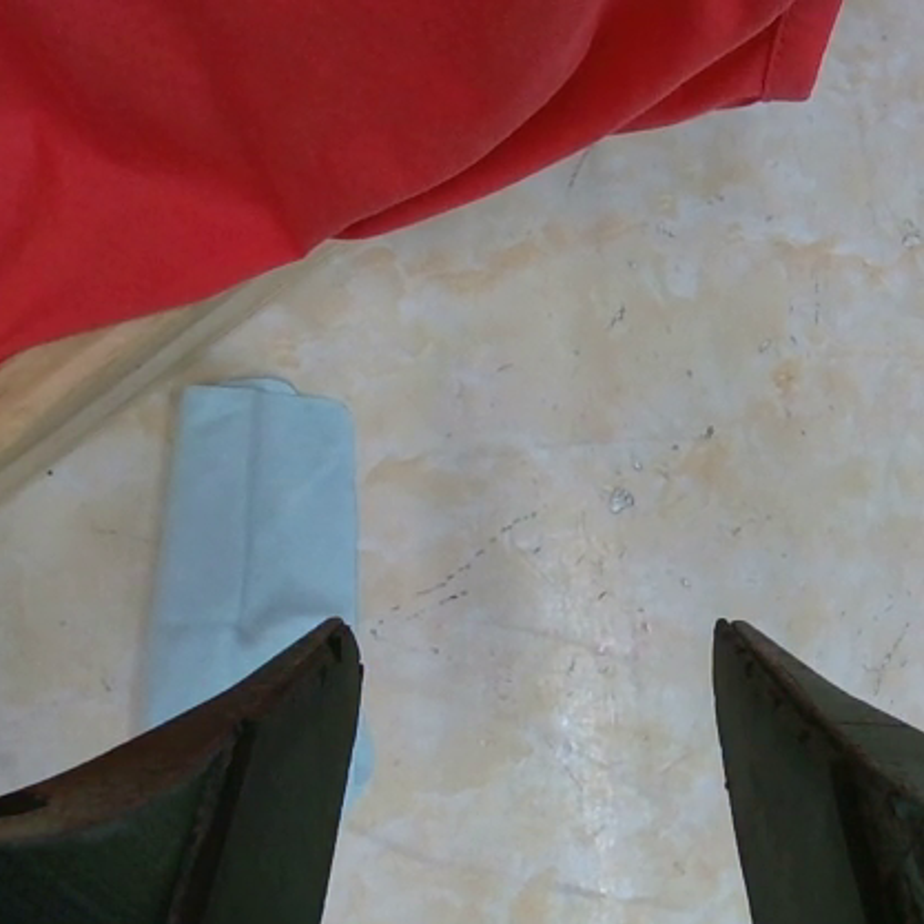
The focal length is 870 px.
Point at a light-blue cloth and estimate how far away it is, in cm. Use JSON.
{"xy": [258, 563], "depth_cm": 26.5}
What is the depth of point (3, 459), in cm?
21.0
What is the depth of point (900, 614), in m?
0.34
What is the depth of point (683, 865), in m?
0.31
